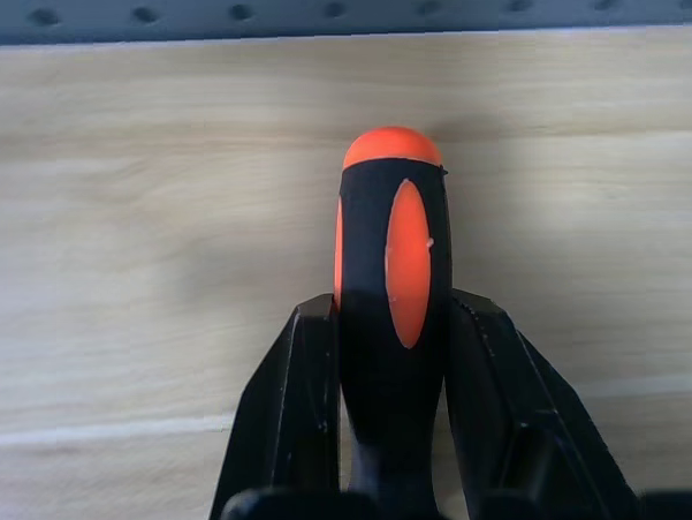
### Along the camera's depth axis, how much farther is the point at 208,358 than the screwdriver at pixel 393,254?
a) 2.4 cm b) 4.1 cm
a

### Along the camera's depth axis, how much farther is the point at 223,170 than the point at 346,239?
a) 3.1 cm b) 6.6 cm c) 4.5 cm d) 9.6 cm
a

### Along the camera's depth axis, how much farther is the point at 616,170 than the point at 365,233?
a) 3.8 cm b) 10.9 cm c) 18.4 cm d) 6.5 cm
a

### Given 30 cm, is the point at 223,313 nearer the camera than that?
a) No b) Yes
b

### If I'm looking through this camera, how far away is the point at 675,292?
a) 54.4 cm b) 115.7 cm c) 25.6 cm d) 12.0 cm
d

